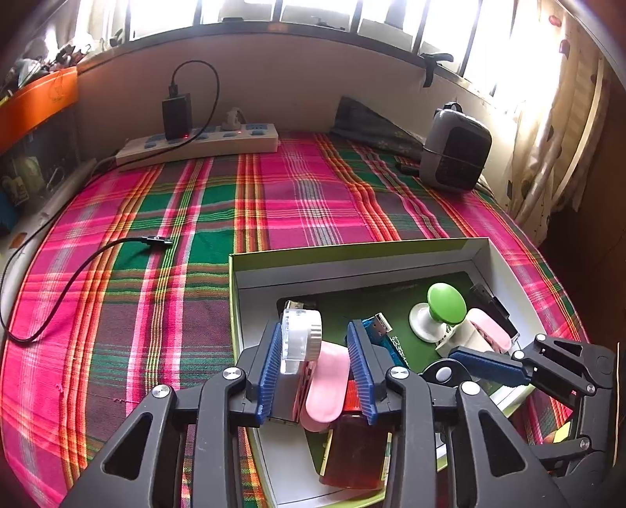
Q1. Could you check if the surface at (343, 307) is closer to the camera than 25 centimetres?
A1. yep

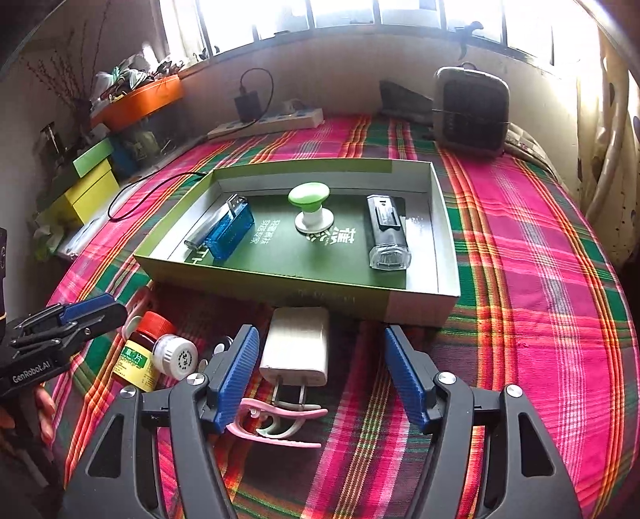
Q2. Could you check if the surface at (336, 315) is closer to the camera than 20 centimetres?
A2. yep

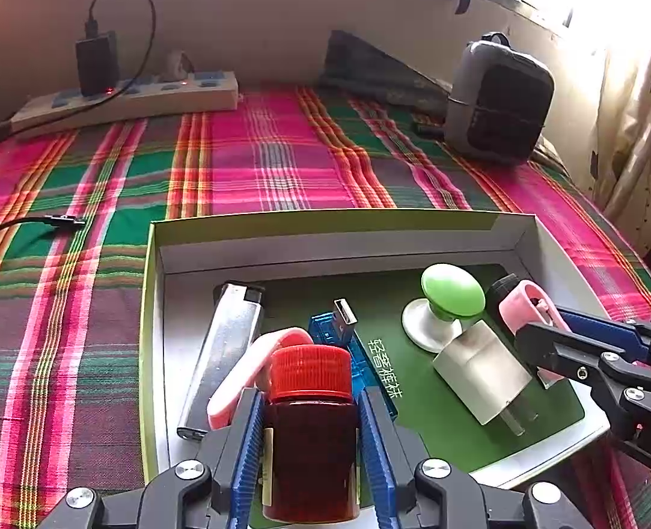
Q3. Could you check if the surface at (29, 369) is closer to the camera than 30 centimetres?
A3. yep

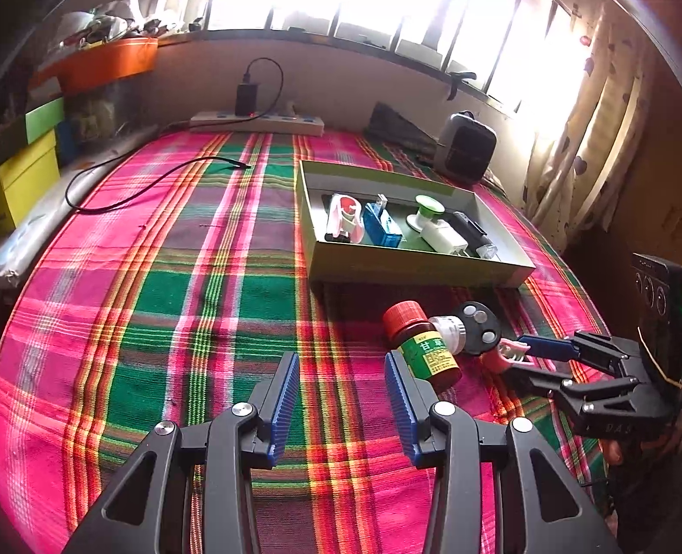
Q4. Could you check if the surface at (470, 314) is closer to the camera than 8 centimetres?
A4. nope

